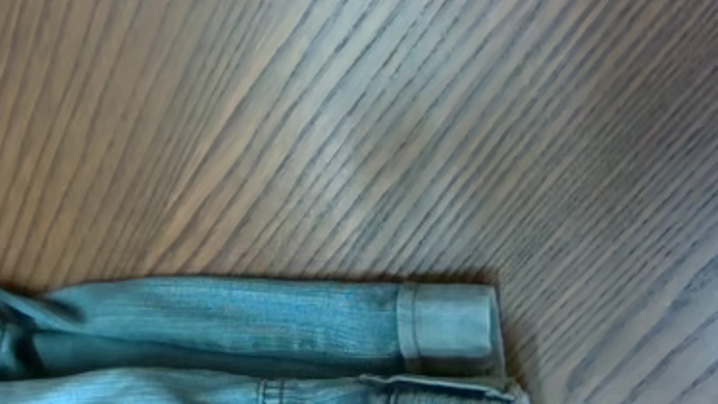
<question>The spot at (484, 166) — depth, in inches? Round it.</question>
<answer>Depth: 9 inches.</answer>
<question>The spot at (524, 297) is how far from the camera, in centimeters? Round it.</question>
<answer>It's 24 centimeters away.</answer>
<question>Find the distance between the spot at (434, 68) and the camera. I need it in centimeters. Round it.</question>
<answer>The spot at (434, 68) sits about 23 centimeters away.</answer>
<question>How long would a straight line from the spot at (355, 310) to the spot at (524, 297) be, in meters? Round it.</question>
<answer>They're about 0.06 meters apart.</answer>
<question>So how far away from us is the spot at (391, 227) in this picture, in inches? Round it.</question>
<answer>Around 10 inches.</answer>
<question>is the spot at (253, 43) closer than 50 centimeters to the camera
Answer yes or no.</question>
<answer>Yes.</answer>
